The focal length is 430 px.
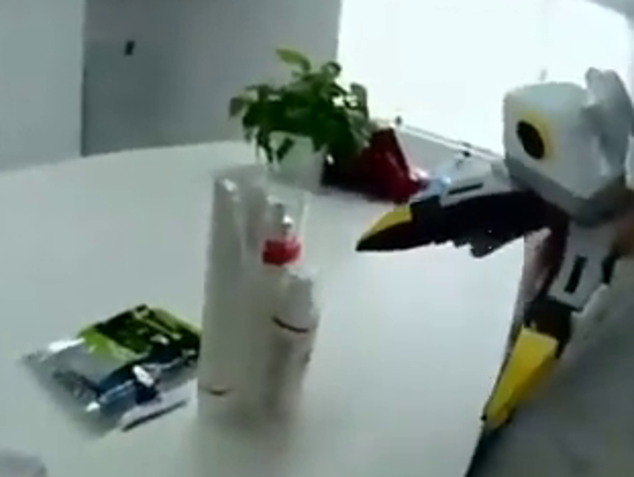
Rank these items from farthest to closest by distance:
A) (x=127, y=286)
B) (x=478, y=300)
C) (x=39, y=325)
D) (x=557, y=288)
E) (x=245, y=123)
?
1. (x=245, y=123)
2. (x=478, y=300)
3. (x=127, y=286)
4. (x=39, y=325)
5. (x=557, y=288)

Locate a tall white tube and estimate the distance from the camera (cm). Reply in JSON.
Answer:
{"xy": [223, 278], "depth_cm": 25.1}

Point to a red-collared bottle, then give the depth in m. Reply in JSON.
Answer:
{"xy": [276, 294], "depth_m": 0.297}

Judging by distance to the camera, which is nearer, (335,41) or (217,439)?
(217,439)

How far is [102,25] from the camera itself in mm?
3069

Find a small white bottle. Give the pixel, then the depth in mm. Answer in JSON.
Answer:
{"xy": [300, 325], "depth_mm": 292}

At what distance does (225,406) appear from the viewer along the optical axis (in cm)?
29.4

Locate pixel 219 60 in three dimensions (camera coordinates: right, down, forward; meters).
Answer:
(-0.600, -1.267, 2.792)

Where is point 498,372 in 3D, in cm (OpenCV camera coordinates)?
(21.9, 14.0, 45.7)

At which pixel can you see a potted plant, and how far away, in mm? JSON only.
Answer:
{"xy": [300, 102], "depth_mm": 1032}

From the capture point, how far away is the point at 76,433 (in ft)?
0.82

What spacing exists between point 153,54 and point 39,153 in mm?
1156

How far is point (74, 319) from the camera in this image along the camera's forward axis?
0.38 metres

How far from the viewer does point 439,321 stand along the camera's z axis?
0.54 metres

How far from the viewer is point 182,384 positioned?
0.33m

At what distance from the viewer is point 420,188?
45.83 inches

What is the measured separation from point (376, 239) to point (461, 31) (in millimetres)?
2371

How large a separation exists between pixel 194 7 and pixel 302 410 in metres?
3.14

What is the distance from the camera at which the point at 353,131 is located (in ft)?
3.44

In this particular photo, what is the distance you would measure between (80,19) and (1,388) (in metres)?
3.06

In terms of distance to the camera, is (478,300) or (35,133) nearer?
(478,300)
